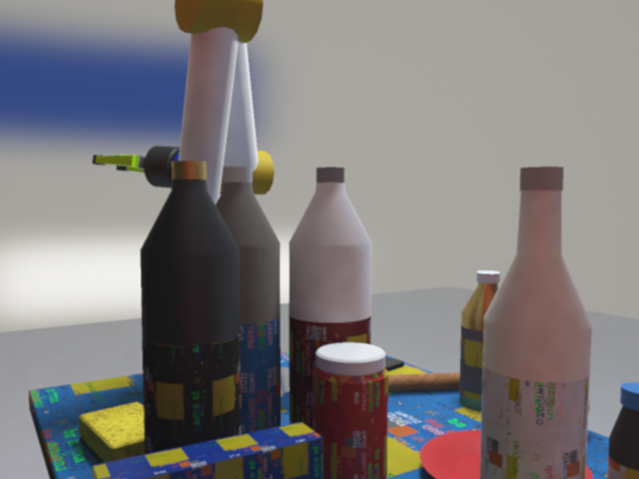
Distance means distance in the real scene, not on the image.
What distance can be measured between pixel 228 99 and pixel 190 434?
1.404 feet

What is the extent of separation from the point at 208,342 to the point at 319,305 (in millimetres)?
131

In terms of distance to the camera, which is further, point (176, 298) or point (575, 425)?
point (176, 298)

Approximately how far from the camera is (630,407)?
0.424m

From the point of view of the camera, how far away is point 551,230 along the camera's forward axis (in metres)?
0.417

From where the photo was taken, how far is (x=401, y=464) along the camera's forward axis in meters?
0.600

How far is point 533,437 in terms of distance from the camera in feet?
1.333

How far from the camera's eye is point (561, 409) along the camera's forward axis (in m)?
0.403

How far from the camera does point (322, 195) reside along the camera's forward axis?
0.591 meters

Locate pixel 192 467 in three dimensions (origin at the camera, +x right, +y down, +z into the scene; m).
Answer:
(-0.090, 0.161, 0.400)

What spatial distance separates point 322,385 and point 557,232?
238 mm

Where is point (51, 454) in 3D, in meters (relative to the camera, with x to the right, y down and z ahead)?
(-0.294, 0.235, 0.616)

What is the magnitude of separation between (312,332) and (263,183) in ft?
1.453

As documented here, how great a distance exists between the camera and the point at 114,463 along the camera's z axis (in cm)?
40.3

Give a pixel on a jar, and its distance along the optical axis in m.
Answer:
[352, 421], 0.505 m

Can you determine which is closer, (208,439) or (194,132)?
(208,439)

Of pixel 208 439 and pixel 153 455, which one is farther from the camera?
pixel 208 439

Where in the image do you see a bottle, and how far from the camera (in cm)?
[189,319], 47.5 cm

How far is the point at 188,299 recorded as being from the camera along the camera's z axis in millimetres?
474
